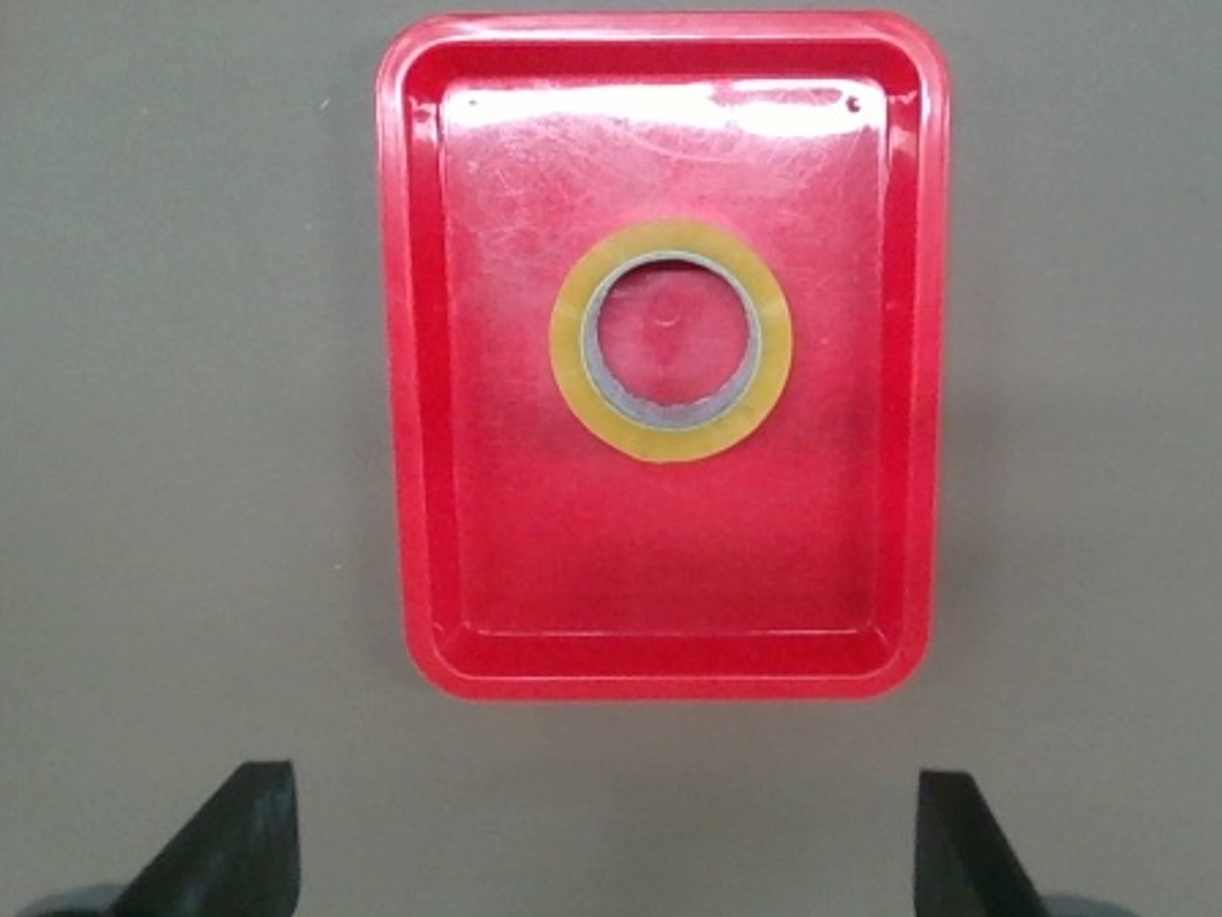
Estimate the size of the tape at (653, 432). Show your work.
Actual size ≈ 11.2 cm
Edge pixels: (659, 221), (683, 460)
Size in the image = √((683 − 659)² + (460 − 221)²) = 240 px
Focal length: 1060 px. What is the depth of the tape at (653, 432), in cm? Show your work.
Depth = focal length × actual size / size in the image = 1060 × 11.2 / 240 = 49.5 cm
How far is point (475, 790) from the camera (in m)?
0.575
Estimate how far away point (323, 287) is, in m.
0.528
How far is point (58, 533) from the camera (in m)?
0.552
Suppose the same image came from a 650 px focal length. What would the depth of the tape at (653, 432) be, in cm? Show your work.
Depth = focal length × actual size / size in the image = 650 × 11.2 / 240 = 30.3 cm
